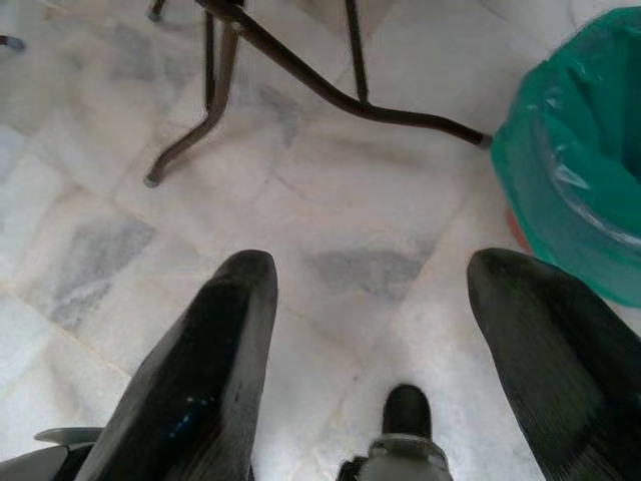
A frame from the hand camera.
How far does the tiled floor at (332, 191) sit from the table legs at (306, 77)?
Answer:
240 millimeters
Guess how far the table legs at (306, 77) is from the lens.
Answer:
518 millimeters
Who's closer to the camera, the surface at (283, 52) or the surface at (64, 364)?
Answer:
the surface at (283, 52)
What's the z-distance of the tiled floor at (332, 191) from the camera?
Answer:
720 millimeters
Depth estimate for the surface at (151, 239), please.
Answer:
770 millimeters
